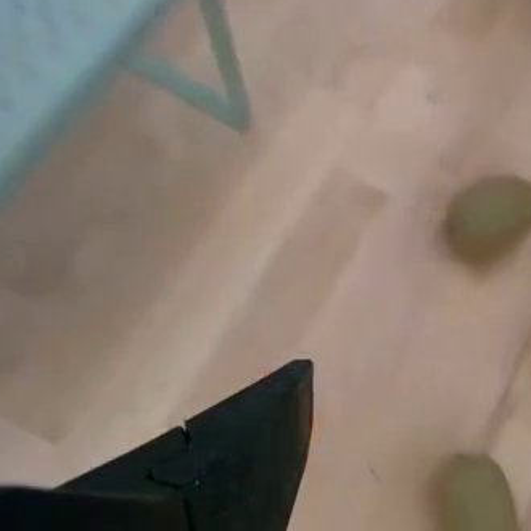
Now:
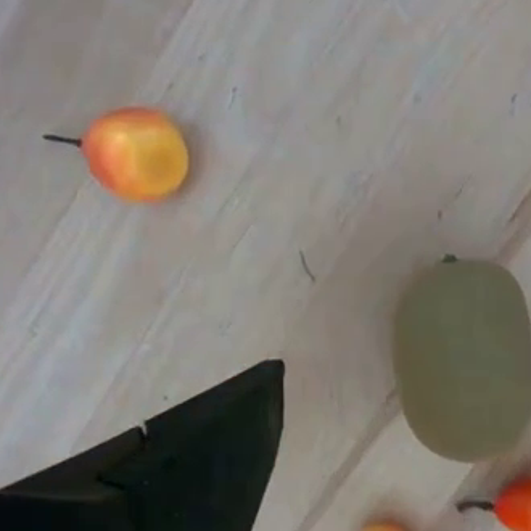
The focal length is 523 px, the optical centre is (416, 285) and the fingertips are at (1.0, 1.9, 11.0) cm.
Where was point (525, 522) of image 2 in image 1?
out of view
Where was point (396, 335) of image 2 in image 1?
[435, 506]
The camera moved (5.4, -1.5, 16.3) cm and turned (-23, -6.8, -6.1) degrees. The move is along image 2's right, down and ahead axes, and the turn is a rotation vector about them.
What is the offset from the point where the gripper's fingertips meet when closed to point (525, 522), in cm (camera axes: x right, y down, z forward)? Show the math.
Match in image 1: out of view, so can't triangulate
Estimated depth ≈ 19.2 cm
Right of the camera = (x − centre x) × depth ÷ focal length = (525 − 416) × 19.2 ÷ 523 = 4.0 cm
Down from the camera = (y − centre y) × depth ÷ focal length = (522 − 285) × 19.2 ÷ 523 = 8.7 cm
From the fingertips = (right, down, depth) − fingertips = (4.0, 8.7, 19.2) − (1.0, 1.9, 11.0) = (3.0, 6.8, 8.2) cm
Between the fingers? no
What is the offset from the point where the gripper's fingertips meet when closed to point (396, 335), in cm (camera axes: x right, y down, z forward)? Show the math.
Match in image 1: (435, 506)
Lens distortion: small
Corrected for the turn = (435, 506) rotated by (23, 6.8, 6.1) degrees = (483, 289)
Parallax in x = 483 − 396 = 87 px
Pixels from centre = 483 − 416 = 67 px
Depth = (focal length × move right − pixels from centre × move ahead) ÷ parallax = (523 × 5.4 − 67 × 16.3) ÷ 87 = (2824.2 − 1092.1) ÷ 87 = 1732.1 ÷ 87 = 19.9 cm
Right of the camera = (x − centre x) × depth ÷ focal length = (396 − 416) × 19.9 ÷ 523 = -0.8 cm
Down from the camera = (y − centre y) × depth ÷ focal length = (335 − 285) × 19.9 ÷ 523 = 1.9 cm
From the fingertips = (right, down, depth) − fingertips = (-0.8, 1.9, 19.9) − (1.0, 1.9, 11.0) = (-1.8, 0.0, 8.9) cm
Between the fingers? no
